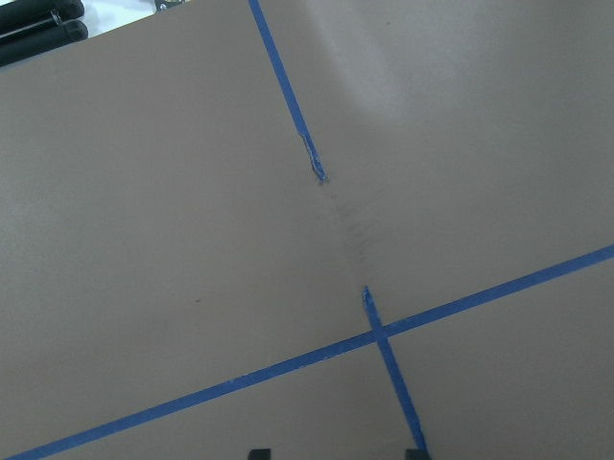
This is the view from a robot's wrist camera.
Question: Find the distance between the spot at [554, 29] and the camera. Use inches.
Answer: 17.1 inches.

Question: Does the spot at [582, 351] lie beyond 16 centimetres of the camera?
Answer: Yep.

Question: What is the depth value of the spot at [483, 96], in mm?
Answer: 425 millimetres.

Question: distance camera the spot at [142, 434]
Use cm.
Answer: 38.6 centimetres.

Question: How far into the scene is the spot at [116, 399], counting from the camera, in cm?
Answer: 39.6 centimetres.

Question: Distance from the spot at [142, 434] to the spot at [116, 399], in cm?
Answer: 3.9 centimetres.

